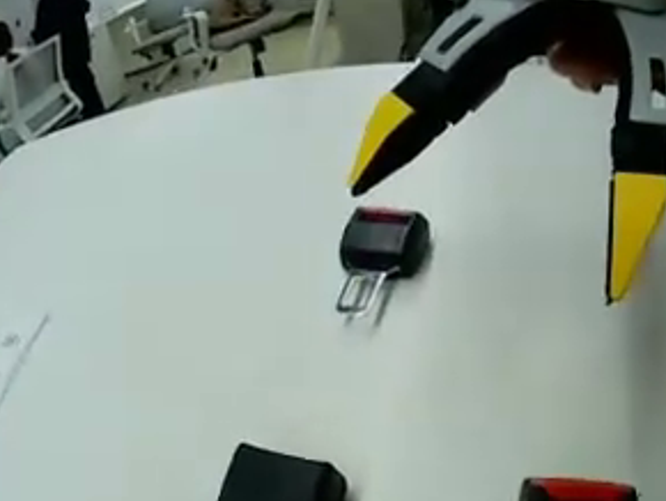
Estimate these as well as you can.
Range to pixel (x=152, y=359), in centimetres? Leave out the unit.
29.8
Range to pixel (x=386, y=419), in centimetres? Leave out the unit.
23.0
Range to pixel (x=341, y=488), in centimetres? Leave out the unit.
19.5
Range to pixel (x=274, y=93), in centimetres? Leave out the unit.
62.2
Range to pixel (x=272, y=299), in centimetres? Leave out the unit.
31.4
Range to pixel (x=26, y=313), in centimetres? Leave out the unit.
38.4
